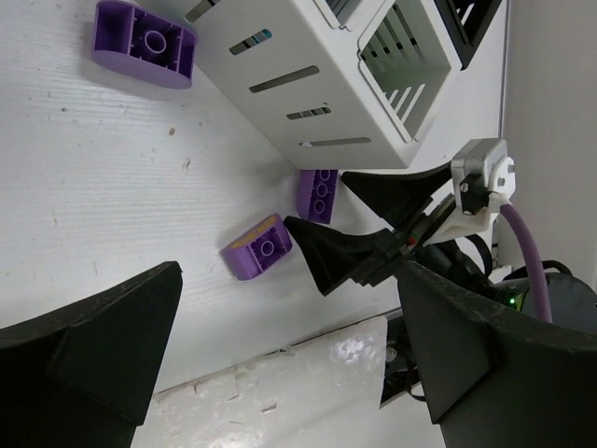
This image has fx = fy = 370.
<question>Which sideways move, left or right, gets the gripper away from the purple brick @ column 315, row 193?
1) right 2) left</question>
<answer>2</answer>
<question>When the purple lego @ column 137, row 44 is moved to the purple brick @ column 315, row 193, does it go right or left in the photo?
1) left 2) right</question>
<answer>2</answer>
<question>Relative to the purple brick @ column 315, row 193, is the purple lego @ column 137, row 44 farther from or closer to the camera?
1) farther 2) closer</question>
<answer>2</answer>
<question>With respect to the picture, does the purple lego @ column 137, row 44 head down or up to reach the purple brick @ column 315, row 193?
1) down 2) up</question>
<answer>1</answer>
